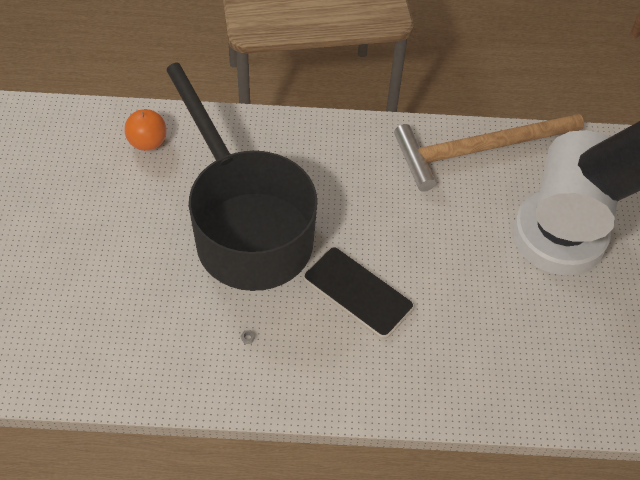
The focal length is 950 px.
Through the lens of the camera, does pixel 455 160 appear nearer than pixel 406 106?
Yes

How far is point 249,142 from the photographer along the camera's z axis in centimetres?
143.3

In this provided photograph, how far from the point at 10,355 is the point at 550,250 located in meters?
0.730

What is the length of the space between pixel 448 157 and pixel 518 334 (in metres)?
0.300

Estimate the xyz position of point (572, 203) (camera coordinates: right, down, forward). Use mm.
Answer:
(320, -46, 1201)

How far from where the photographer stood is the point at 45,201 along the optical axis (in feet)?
4.458

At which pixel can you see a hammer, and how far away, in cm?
(474,144), 141.4 cm

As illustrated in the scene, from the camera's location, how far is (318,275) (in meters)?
1.294

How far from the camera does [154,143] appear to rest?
1.388m

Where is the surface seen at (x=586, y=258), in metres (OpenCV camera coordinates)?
(0.363, 0.025, 1.291)

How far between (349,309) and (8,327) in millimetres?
448

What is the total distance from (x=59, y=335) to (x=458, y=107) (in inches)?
67.73

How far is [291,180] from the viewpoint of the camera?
1.322 meters

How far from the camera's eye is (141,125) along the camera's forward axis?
4.506 feet

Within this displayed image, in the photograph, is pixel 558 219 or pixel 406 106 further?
pixel 406 106

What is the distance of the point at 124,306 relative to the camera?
4.154ft

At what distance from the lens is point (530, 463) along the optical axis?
6.946ft

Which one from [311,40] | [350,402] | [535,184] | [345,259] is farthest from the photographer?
[311,40]
